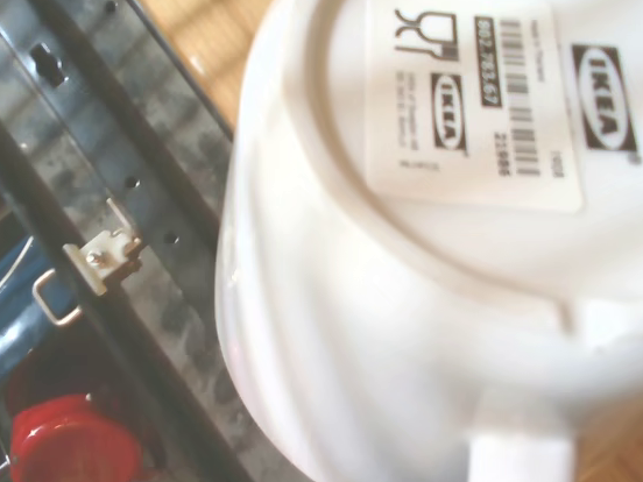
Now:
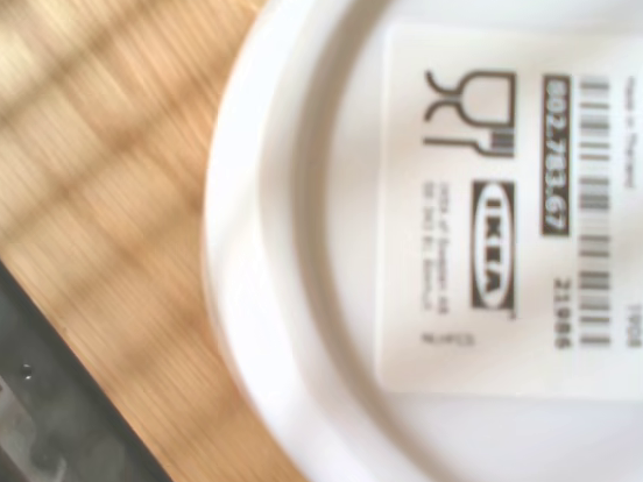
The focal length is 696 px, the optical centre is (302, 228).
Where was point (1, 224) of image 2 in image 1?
[207, 68]
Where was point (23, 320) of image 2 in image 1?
[171, 199]
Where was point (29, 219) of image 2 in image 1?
[227, 66]
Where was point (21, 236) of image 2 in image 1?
[221, 78]
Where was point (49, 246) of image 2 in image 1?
[239, 85]
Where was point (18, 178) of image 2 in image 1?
[220, 38]
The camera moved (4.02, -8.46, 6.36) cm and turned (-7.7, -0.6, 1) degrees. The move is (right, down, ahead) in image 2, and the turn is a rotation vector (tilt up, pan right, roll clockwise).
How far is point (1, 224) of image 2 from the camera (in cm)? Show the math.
In image 1: (207, 68)
Lens distortion: small
Corrected for the turn = (207, 68) rotated by (7.7, 0.6, -1) degrees = (207, -32)
Shift in y = -32 - 224 = -256 px
Pixels from centre = -32 - 228 = -260 px
Depth = (focal length × move down - pixels from centre × move ahead) / shift = (696 × (-8.46) - (-260) × 6.36) / (-256) = (-5888.16 - (-1653.6)) / (-256) = -4234.56 / (-256) = 16.5 cm
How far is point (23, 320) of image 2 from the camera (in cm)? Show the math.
In image 1: (171, 199)
Lens distortion: small
Corrected for the turn = (171, 199) rotated by (7.7, 0.6, -1) degrees = (175, 107)
Shift in y = 107 - 320 = -213 px
Pixels from centre = 107 - 228 = -121 px
Depth = (focal length × move down - pixels from centre × move ahead) / shift = (696 × (-8.46) - (-121) × 6.36) / (-213) = (-5888.16 - (-769.56)) / (-213) = -5118.6 / (-213) = 24.0 cm
